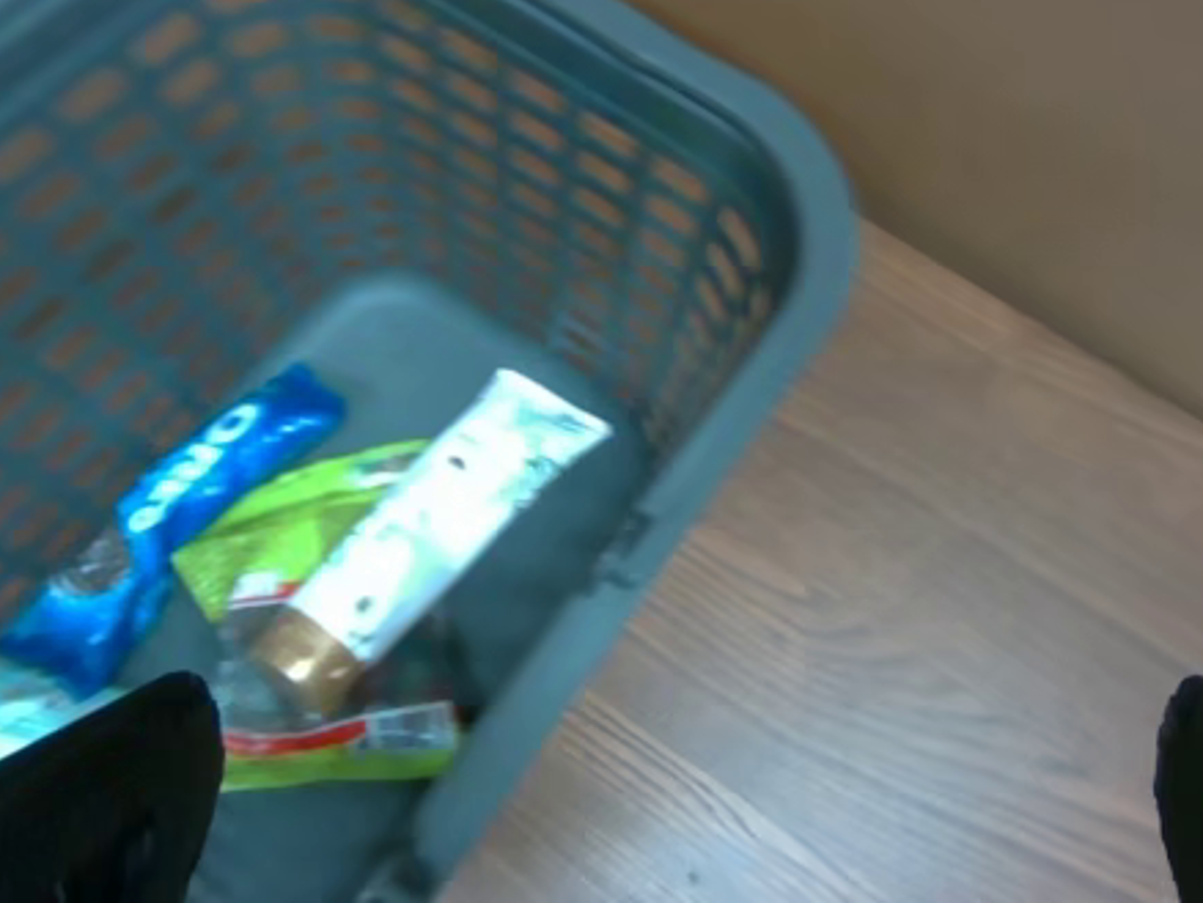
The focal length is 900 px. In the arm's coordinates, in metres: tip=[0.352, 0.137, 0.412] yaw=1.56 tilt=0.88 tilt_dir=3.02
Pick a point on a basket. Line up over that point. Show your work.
Basket: at (701, 91)
Going straight down, the gripper lands at: (566, 786)
Error right in the picture ~ 0.029 m
Error up in the picture ~ 0.224 m
Picture right, in the arm's axes = (cos(yaw), sin(yaw)) = (cos(1.56), sin(1.56)) = (0.011, 1.000)
Picture up, in the arm's axes = (-sin(yaw), cos(yaw)) = (-1.000, 0.011)
Move = error right * picture right + error up * picture up = 0.029 * (0.011, 1.000) + 0.224 * (-1.000, 0.011) = (-0.224, 0.031) m
Target = tip + move = (0.352, 0.137) + (-0.224, 0.031) = (0.128, 0.168) m
Distance to move = sqrt((-0.224)**2 + 0.031**2) = 0.226 m
Lined up to begin with (within 0.02 m)? 0.226 >= 0.02, so no
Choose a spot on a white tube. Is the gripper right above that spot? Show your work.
White tube: at (440, 525)
Going straight down, the gripper lands at: (566, 786)
Error right in the picture ~ -0.071 m
Error up in the picture ~ 0.119 m
Picture right, in the arm's axes = (cos(yaw), sin(yaw)) = (cos(1.56), sin(1.56)) = (0.011, 1.000)
Picture up, in the arm's axes = (-sin(yaw), cos(yaw)) = (-1.000, 0.011)
Move = error right * picture right + error up * picture up = -0.071 * (0.011, 1.000) + 0.119 * (-1.000, 0.011) = (-0.120, -0.070) m
Target = tip + move = (0.352, 0.137) + (-0.120, -0.070) = (0.232, 0.067) m
Distance to move = sqrt((-0.120)**2 + (-0.070)**2) = 0.139 m
Lined up (within 0.02 m)? 0.139 >= 0.02, so no
